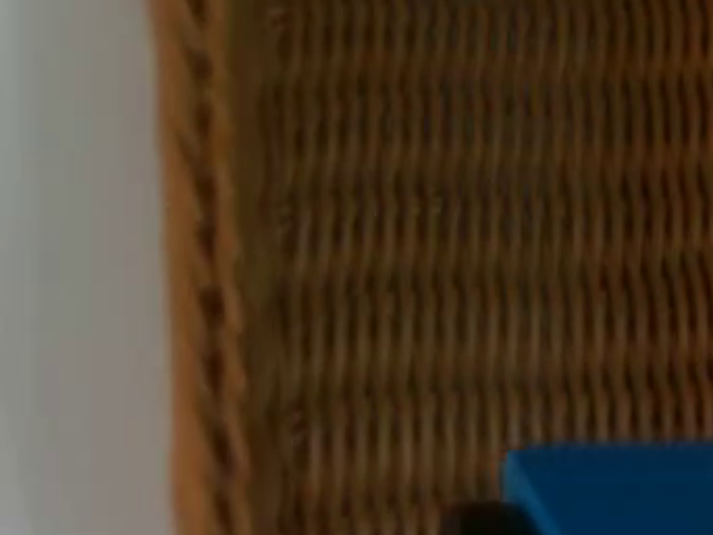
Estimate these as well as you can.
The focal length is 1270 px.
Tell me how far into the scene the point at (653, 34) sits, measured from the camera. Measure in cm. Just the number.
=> 33.6
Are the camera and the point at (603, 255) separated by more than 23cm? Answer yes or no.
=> yes
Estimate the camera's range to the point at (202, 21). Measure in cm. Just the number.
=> 24.6
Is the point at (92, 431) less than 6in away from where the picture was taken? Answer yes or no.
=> no
